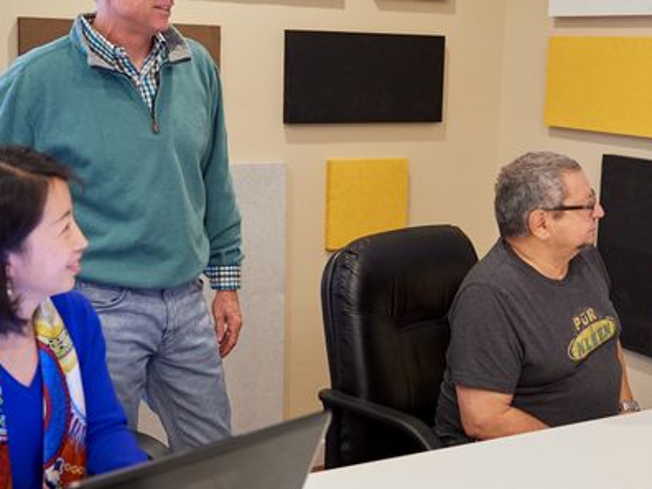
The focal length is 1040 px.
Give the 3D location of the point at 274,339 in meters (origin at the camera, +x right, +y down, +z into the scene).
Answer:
(-0.17, 0.32, 3.51)

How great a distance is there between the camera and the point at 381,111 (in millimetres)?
3543

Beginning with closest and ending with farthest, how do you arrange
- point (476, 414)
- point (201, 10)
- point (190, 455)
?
1. point (190, 455)
2. point (476, 414)
3. point (201, 10)

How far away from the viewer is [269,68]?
11.0 ft

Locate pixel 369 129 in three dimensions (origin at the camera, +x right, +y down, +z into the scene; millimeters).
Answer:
(151, -398, 3566)

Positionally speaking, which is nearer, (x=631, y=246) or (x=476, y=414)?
(x=476, y=414)

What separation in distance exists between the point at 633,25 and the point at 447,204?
0.97 m

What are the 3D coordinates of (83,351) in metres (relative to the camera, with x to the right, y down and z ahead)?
(-0.40, 0.18, 1.75)

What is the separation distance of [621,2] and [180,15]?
4.48ft

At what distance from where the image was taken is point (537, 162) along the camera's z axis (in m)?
2.23

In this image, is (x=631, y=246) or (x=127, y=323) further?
(x=631, y=246)

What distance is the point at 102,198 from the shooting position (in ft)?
7.31

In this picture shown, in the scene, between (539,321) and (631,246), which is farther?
(631,246)

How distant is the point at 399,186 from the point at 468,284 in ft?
4.76

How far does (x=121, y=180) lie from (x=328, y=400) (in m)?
0.67

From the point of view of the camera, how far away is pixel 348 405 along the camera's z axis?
228 centimetres

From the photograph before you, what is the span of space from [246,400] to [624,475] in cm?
186

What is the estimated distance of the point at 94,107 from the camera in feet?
7.25

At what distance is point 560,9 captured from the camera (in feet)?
11.1

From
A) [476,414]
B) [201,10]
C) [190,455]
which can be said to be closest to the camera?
[190,455]

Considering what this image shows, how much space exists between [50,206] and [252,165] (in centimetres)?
181

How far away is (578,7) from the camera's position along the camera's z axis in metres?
3.32

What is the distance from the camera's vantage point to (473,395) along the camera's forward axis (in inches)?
83.8
